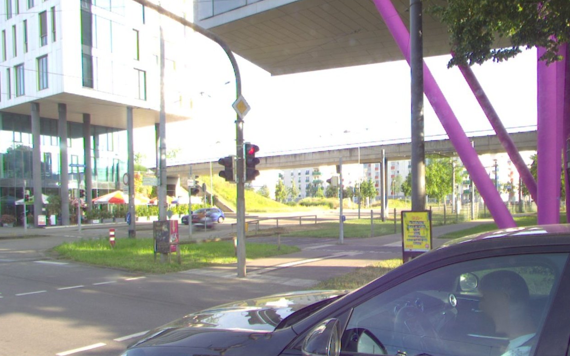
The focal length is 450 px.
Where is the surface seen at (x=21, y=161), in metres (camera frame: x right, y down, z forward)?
(-25.89, -1.42, 48.00)

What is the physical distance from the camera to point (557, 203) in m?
17.4

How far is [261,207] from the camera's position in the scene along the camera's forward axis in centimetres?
6609

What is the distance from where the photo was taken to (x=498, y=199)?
58.2ft

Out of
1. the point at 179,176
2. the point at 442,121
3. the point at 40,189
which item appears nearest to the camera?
the point at 442,121

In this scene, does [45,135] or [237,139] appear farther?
[45,135]

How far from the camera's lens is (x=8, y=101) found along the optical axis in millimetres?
45432

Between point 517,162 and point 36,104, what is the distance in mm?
40447

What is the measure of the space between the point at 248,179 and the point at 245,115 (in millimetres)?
1465

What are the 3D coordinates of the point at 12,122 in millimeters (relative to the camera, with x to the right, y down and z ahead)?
(-26418, -5054, 47818)

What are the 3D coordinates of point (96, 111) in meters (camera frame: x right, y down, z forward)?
(-18.28, -6.12, 47.06)

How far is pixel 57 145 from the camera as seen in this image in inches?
1991

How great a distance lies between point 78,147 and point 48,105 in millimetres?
8582

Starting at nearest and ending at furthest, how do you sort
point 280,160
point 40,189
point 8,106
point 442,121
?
point 442,121 → point 40,189 → point 8,106 → point 280,160

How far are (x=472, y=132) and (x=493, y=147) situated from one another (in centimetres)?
237

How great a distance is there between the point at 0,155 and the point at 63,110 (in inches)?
352

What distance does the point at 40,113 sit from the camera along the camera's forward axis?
4312 cm

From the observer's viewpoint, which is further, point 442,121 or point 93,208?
point 93,208

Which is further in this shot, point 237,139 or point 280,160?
point 280,160

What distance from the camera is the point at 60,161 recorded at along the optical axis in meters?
50.6

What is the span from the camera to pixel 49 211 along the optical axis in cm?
5182

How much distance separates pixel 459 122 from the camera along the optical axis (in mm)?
19277

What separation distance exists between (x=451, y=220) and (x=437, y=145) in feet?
40.0
